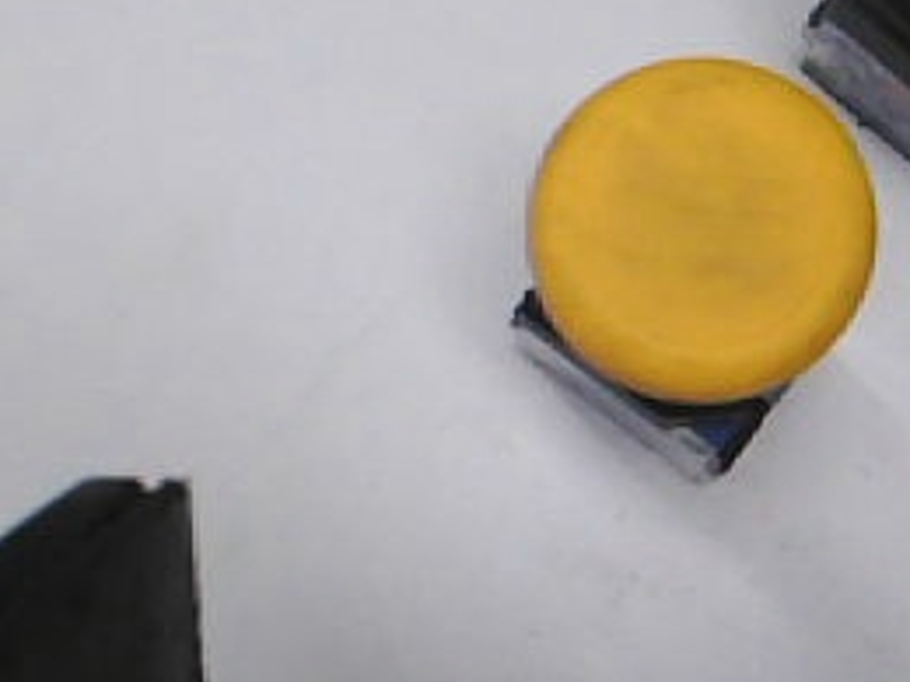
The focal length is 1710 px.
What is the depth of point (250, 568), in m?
0.241
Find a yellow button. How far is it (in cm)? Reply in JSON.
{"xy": [701, 218], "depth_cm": 18.4}
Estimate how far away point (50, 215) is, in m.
0.252
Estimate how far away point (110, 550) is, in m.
0.097
